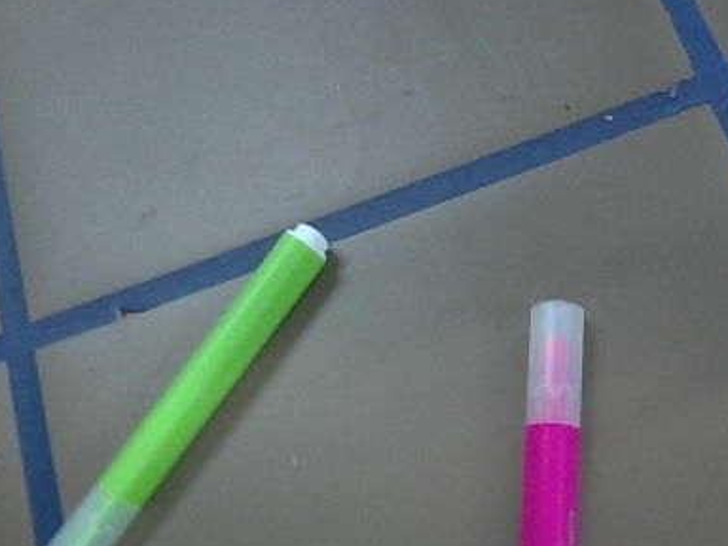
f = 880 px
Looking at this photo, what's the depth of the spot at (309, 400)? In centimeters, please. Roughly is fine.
27 cm
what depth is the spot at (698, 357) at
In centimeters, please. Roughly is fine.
25 cm
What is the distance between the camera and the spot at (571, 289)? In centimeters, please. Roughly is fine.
26 cm
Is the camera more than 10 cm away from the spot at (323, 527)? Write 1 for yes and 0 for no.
1
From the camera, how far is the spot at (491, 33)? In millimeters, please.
297 mm
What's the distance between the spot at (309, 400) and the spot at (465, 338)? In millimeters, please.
51 mm
